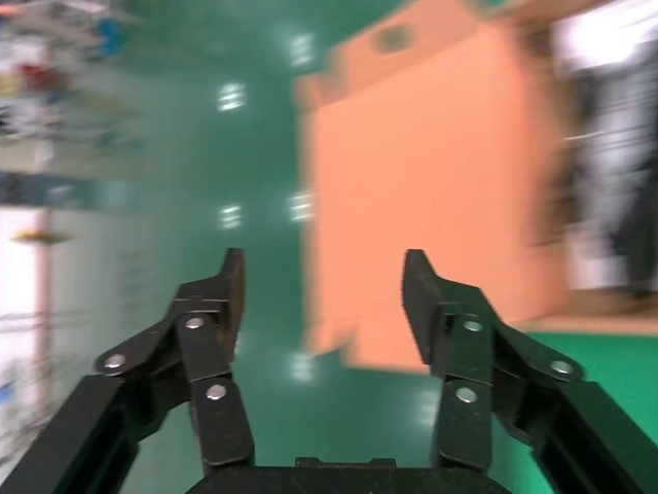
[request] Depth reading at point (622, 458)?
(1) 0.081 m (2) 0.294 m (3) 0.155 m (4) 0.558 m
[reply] 1
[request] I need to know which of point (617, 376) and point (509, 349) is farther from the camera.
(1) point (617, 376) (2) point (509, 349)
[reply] 1
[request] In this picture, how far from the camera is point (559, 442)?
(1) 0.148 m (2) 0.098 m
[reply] 2
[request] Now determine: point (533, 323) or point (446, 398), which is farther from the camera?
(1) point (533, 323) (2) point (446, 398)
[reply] 1
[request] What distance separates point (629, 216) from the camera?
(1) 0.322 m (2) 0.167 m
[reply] 1
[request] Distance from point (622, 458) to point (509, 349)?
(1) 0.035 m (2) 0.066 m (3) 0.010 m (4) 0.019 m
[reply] 1
